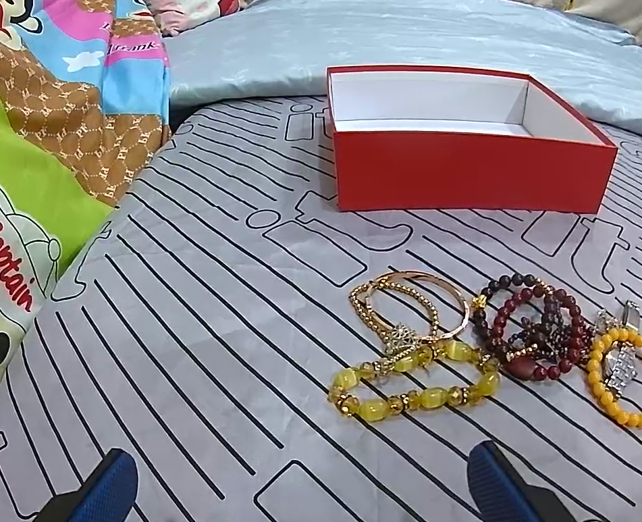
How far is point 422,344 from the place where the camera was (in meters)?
0.218

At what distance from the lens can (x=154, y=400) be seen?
0.204m

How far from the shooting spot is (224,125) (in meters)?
0.468

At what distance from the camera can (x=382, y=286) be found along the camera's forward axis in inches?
10.07

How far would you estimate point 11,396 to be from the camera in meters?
0.202

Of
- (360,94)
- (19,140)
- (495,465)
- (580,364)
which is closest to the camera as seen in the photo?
(495,465)

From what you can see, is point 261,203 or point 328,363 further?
point 261,203

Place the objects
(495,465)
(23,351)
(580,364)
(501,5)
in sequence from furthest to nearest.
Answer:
(501,5) → (23,351) → (580,364) → (495,465)

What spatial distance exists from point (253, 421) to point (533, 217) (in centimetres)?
25.9

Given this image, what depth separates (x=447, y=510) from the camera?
0.498 ft

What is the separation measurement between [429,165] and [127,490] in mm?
268

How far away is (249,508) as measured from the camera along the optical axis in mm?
159

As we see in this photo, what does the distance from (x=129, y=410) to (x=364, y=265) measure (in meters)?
0.171

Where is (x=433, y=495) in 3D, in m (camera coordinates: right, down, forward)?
(0.052, 0.102, 0.158)

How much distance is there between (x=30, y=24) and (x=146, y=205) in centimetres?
39.1

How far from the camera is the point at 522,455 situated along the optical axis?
168mm

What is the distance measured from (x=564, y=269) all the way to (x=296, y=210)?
0.205 metres

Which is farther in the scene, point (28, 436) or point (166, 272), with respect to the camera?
point (166, 272)

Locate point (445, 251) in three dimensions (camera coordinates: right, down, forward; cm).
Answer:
(8.5, -0.8, 27.6)

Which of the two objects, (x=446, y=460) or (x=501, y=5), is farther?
(x=501, y=5)

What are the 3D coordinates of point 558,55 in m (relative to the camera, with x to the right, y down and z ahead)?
(0.451, -0.412, 0.631)

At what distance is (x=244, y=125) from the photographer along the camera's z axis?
461 mm

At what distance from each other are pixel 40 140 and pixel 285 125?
279 mm
